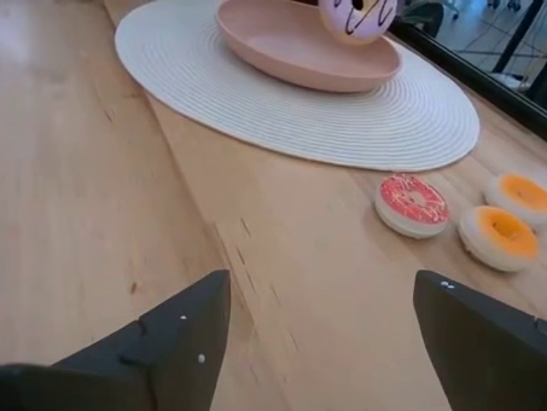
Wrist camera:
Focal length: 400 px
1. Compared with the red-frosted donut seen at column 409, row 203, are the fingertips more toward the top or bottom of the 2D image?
bottom
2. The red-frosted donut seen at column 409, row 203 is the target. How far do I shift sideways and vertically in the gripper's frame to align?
right: 6.3 centimetres, then down: 2.0 centimetres
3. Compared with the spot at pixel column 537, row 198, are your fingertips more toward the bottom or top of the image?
bottom
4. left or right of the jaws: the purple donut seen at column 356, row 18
right
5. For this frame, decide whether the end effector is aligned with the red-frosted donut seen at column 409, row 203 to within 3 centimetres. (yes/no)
no
